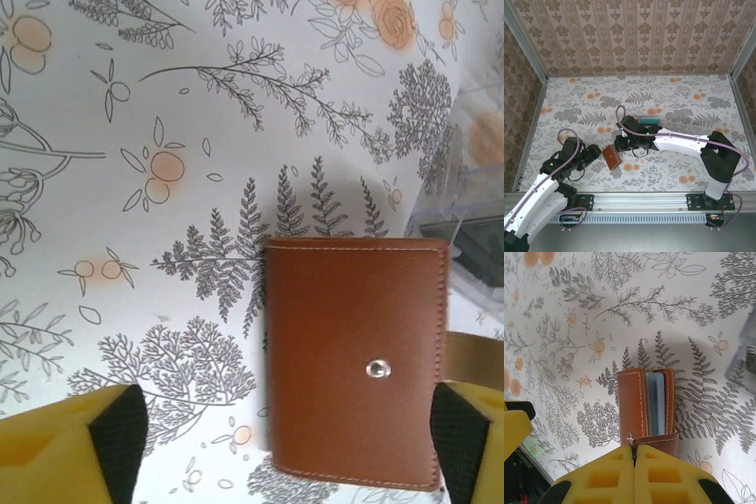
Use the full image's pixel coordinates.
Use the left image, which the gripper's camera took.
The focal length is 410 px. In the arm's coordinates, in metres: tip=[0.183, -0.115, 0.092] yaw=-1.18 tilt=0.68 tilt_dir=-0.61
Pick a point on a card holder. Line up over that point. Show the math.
Card holder: at (356, 363)
Spot straight below the gripper: (171, 323)
Error right in the picture ≈ 0.060 m
Error up in the picture ≈ -0.017 m
Picture right, in the arm's axes = (cos(yaw), sin(yaw)) = (cos(-1.18), sin(-1.18)) = (0.381, -0.925)
Picture up, in the arm's axes = (-sin(yaw), cos(yaw)) = (0.925, 0.381)
Move = error right × picture right + error up × picture up = 0.060 × (0.381, -0.925) + (-0.017) × (0.925, 0.381) = (0.007, -0.062) m
New position = tip + move = (0.183, -0.115) + (0.007, -0.062) = (0.190, -0.177) m
Distance to move = √(0.007² + (-0.062)²) = 0.062 m
Lined up already (within 0.02 m)? 0.062 ≥ 0.02, so no
